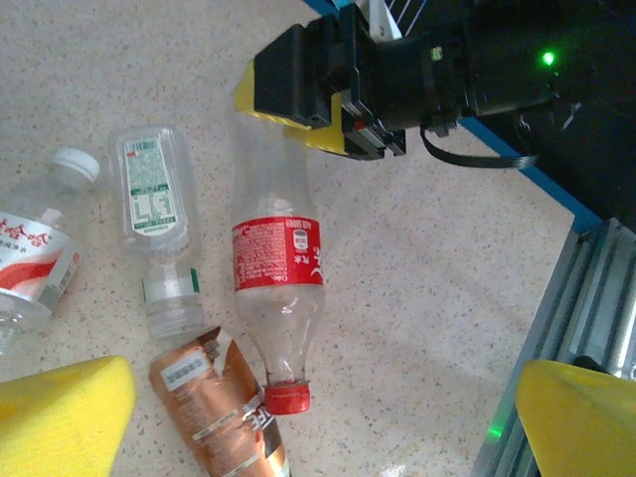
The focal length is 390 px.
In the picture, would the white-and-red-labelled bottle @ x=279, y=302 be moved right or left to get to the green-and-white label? left
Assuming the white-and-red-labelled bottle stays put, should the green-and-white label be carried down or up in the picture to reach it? down
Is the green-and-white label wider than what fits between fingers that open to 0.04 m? No
